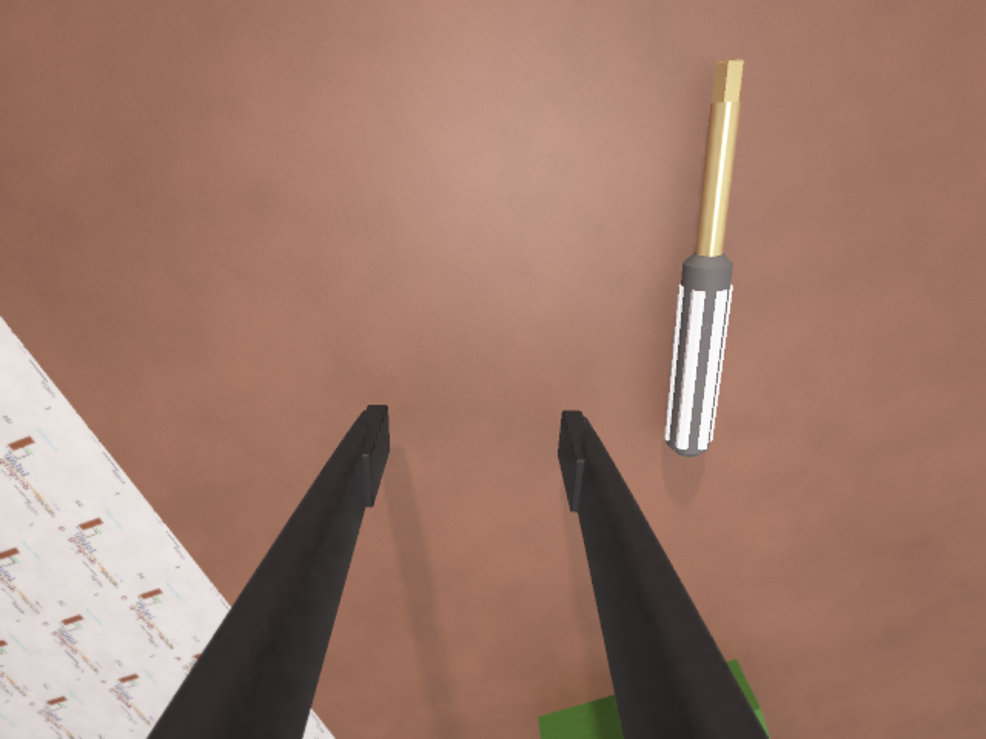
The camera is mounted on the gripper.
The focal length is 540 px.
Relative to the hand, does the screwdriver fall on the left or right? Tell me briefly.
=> I'm going with right.
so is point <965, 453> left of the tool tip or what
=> no
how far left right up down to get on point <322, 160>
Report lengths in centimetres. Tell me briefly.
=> That's 4.4 cm to the left and 8.6 cm up.
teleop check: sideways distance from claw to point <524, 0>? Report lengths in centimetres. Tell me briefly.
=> My estimate is 1.5 cm to the right.
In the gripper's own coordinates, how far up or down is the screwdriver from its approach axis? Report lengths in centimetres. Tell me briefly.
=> The screwdriver is 5.3 cm up.
